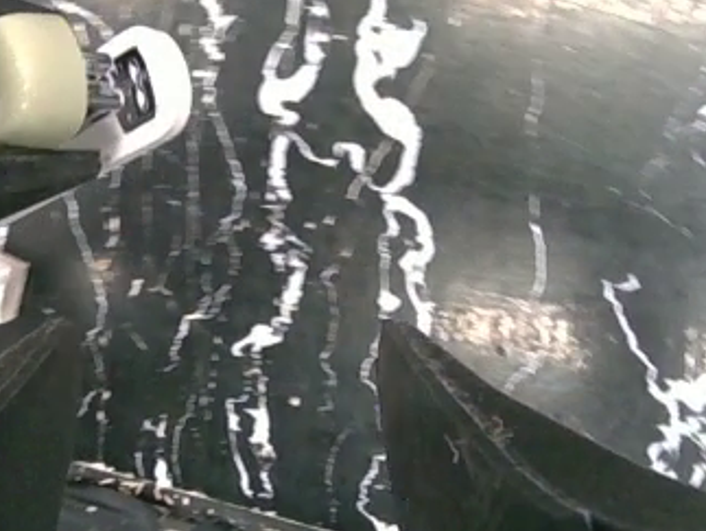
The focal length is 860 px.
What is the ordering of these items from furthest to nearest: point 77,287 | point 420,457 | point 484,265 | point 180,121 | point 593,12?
point 77,287 → point 484,265 → point 593,12 → point 180,121 → point 420,457

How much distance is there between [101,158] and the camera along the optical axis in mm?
204

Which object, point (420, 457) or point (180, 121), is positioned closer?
point (420, 457)

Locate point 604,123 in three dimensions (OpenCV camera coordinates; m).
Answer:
(0.086, -0.050, 0.309)

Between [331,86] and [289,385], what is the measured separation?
0.124 m

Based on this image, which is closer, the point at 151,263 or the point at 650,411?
the point at 650,411

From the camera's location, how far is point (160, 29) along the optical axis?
1.151 ft

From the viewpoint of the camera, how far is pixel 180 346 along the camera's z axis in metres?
0.372

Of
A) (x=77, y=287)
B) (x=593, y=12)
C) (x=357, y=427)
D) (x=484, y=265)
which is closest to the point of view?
(x=593, y=12)

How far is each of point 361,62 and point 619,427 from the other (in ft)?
0.537

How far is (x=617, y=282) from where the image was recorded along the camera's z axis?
31.7 centimetres

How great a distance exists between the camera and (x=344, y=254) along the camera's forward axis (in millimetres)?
344

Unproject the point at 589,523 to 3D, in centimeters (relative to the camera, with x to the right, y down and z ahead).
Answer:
(1.8, 2.0, 7.0)

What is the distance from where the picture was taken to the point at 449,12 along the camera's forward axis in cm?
31.7

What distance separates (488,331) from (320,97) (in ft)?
0.362

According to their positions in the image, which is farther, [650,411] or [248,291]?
[248,291]

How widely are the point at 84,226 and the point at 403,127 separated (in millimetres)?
152

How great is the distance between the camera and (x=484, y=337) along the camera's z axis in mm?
334

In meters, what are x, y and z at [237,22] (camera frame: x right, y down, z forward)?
(-0.047, -0.098, 0.341)

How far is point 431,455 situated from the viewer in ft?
0.372

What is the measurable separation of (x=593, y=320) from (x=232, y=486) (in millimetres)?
167

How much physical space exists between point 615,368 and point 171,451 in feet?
0.624

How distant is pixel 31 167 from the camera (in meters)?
0.178
